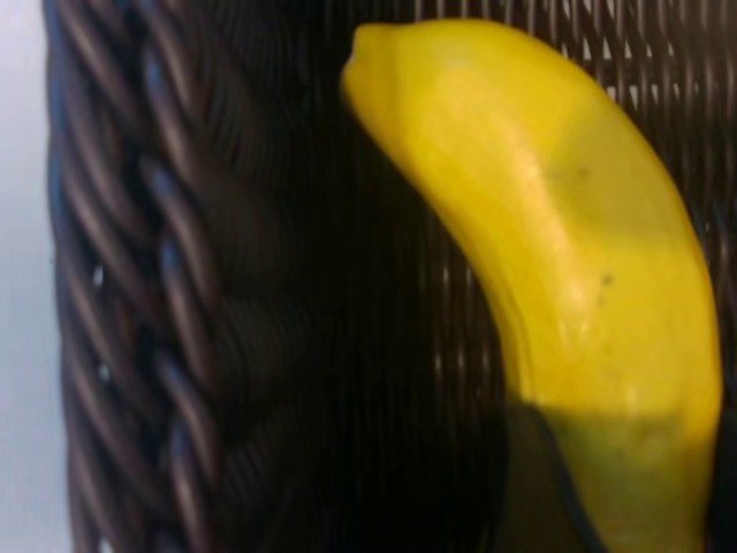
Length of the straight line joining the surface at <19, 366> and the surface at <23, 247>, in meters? About 0.026 m.
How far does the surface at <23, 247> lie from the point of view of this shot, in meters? About 0.129 m.
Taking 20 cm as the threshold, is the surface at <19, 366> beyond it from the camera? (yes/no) No.
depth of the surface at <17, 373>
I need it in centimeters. About 12.7 cm.
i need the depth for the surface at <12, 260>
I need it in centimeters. About 12.8 cm.
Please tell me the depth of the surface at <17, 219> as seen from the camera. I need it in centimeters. About 13.0 cm.
